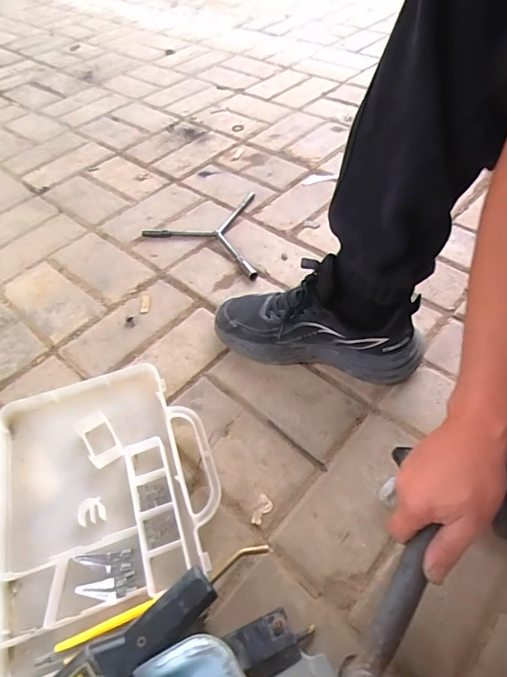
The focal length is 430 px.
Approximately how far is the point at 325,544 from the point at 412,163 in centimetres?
37.8

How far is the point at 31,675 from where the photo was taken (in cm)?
37.3

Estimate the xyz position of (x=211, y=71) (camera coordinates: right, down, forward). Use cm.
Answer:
(-11.4, -73.3, 117.4)

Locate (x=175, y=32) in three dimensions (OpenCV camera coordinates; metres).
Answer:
(-0.255, -0.997, 1.396)

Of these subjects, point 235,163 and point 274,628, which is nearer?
point 274,628

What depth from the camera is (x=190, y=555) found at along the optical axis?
1.345 feet

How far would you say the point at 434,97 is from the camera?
36.3cm

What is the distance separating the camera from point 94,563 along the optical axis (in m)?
0.422

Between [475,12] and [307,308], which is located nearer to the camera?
[475,12]

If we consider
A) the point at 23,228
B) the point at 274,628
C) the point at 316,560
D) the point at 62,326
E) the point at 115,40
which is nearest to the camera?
the point at 274,628

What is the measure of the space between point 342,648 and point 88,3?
1949mm

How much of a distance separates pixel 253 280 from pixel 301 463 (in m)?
0.307

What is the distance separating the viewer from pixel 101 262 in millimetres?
733

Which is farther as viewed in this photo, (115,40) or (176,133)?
(115,40)

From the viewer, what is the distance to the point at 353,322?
0.483m

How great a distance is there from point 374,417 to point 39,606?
15.59 inches

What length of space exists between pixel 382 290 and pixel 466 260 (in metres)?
0.309

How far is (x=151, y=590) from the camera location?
40.1 cm

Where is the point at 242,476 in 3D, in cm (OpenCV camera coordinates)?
(-1.2, 15.3, 47.7)

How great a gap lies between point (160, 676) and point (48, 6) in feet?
6.516

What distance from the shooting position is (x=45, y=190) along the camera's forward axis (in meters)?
0.879

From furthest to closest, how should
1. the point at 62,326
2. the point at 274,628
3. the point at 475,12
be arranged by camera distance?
the point at 62,326
the point at 274,628
the point at 475,12

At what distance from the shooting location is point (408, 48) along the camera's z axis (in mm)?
376
